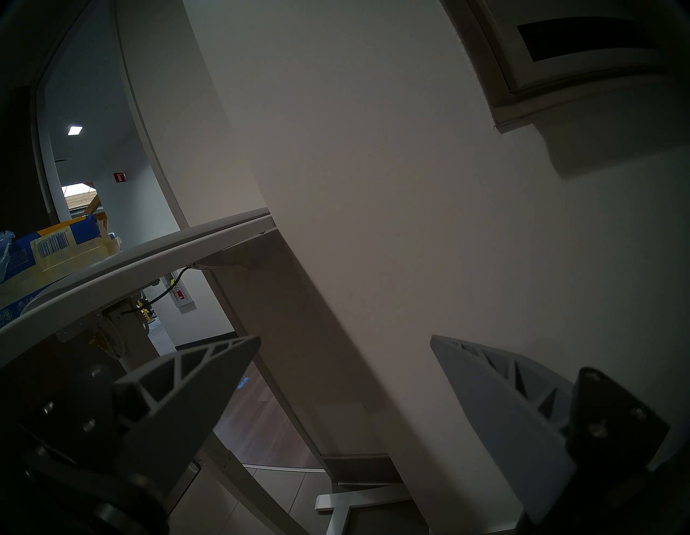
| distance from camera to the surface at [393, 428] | 42.2 centimeters |
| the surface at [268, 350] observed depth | 80.6 centimeters |
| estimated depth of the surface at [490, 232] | 28.2 centimeters |
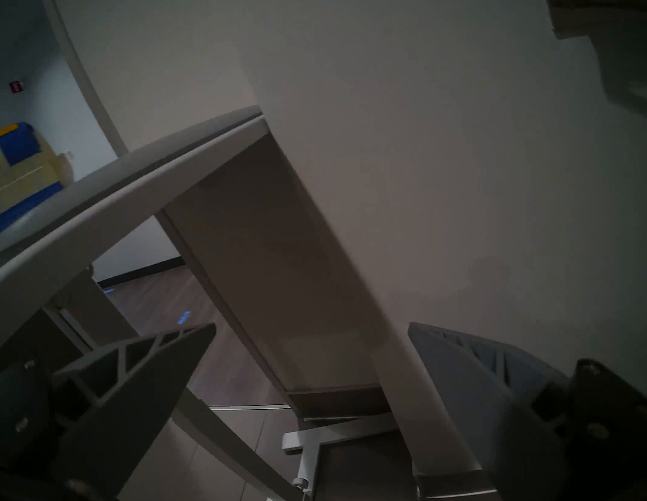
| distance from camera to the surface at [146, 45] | 49.1 centimeters |
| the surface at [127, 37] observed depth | 48.3 centimeters |
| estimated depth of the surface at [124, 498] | 98.6 centimeters |
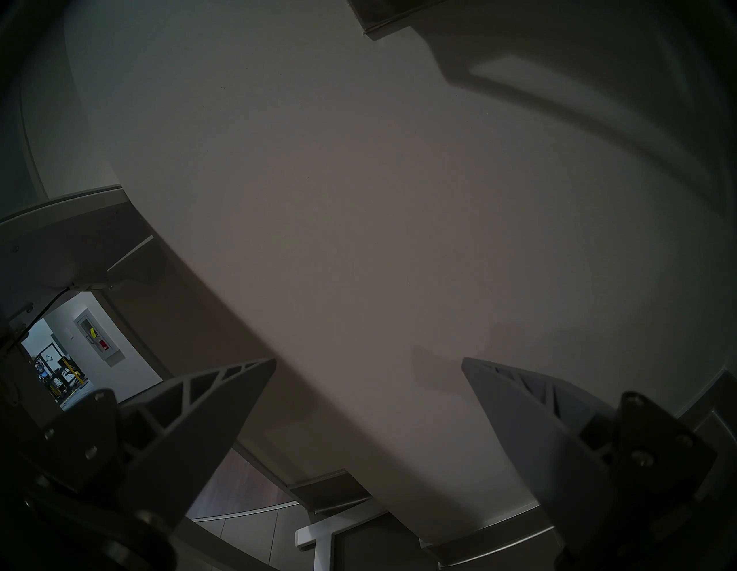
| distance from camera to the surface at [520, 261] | 29.6 centimeters |
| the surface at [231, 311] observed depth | 30.7 centimeters |
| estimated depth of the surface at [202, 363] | 65.7 centimeters |
